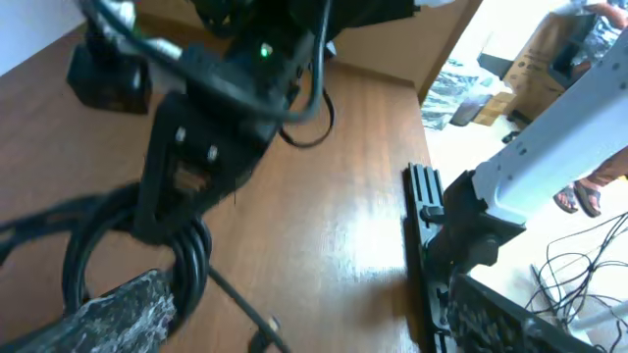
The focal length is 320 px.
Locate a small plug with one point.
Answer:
(260, 328)

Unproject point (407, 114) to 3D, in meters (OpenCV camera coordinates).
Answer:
(0.217, -0.147, 0.744)

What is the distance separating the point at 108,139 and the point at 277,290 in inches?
14.44

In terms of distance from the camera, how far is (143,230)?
17.8 cm

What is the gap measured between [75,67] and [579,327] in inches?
70.21

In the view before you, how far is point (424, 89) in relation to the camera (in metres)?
0.869

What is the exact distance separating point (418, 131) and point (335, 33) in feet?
1.773

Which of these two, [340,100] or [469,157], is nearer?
[340,100]

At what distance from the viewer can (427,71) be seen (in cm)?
83.7

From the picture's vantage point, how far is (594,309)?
1.343m

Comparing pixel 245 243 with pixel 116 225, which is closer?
pixel 116 225

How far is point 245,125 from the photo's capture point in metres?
0.181

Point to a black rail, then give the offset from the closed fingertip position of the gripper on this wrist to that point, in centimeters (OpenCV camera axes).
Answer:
[427, 226], offset (17.8, 4.3, 40.4)

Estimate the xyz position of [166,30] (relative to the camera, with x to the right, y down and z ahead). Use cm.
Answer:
(-36.0, -35.6, 76.7)

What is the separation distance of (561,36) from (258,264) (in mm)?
2687

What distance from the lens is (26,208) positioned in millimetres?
409

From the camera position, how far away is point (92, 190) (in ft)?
1.461

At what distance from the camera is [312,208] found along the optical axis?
0.505 meters

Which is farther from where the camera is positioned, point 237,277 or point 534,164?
point 237,277
